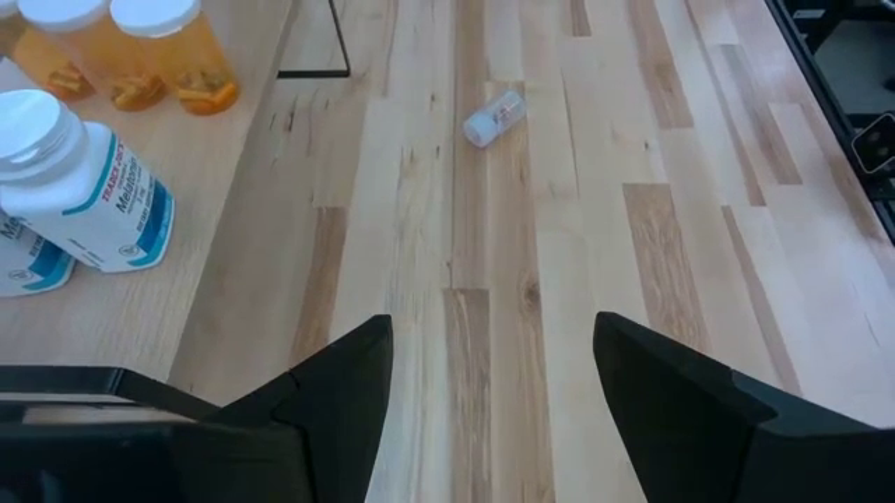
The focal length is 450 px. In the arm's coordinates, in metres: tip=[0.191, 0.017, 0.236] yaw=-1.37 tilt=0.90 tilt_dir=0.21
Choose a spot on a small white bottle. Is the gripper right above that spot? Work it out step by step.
Small white bottle: at (35, 264)
Spot straight below the gripper: (472, 465)
Error right in the image ~ -0.212 m
Error up in the image ~ 0.068 m
Image right, in the arm's axes = (cos(yaw), sin(yaw)) = (cos(-1.37), sin(-1.37)) = (0.199, -0.980)
Image up, in the arm's axes = (-sin(yaw), cos(yaw)) = (0.980, 0.199)
Move = error right * image right + error up * image up = -0.212 * (0.199, -0.980) + 0.068 * (0.980, 0.199) = (0.024, 0.221) m
New position = tip + move = (0.191, 0.017) + (0.024, 0.221) = (0.215, 0.238) m
Distance to move = sqrt(0.024**2 + 0.221**2) = 0.222 m
Lined up (within 0.02 m)? 0.222 >= 0.02, so no
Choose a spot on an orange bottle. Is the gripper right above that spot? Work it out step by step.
Orange bottle: at (165, 23)
Spot straight below the gripper: (472, 465)
Error right in the image ~ -0.163 m
Error up in the image ~ 0.189 m
Image right, in the arm's axes = (cos(yaw), sin(yaw)) = (cos(-1.37), sin(-1.37)) = (0.199, -0.980)
Image up, in the arm's axes = (-sin(yaw), cos(yaw)) = (0.980, 0.199)
Move = error right * image right + error up * image up = -0.163 * (0.199, -0.980) + 0.189 * (0.980, 0.199) = (0.153, 0.197) m
New position = tip + move = (0.191, 0.017) + (0.153, 0.197) = (0.344, 0.214) m
Distance to move = sqrt(0.153**2 + 0.197**2) = 0.249 m
Lined up (within 0.02 m)? 0.249 >= 0.02, so no
